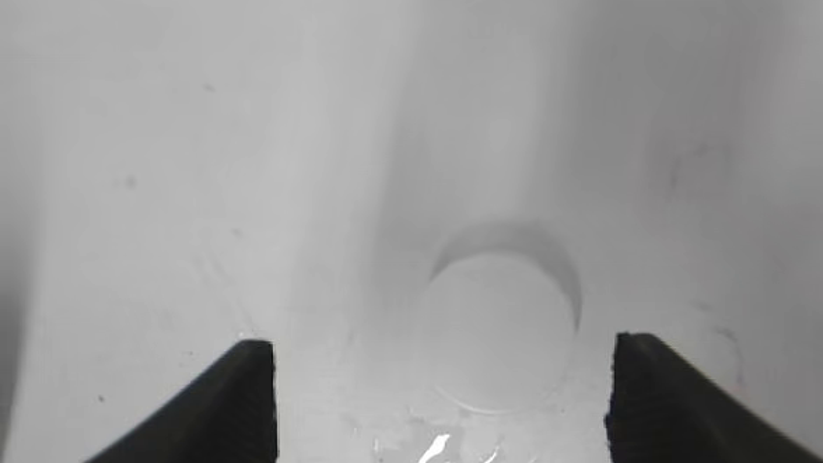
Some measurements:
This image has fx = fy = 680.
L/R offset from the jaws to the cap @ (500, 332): Right 1.5 centimeters
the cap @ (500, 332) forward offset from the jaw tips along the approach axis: 4.6 centimeters
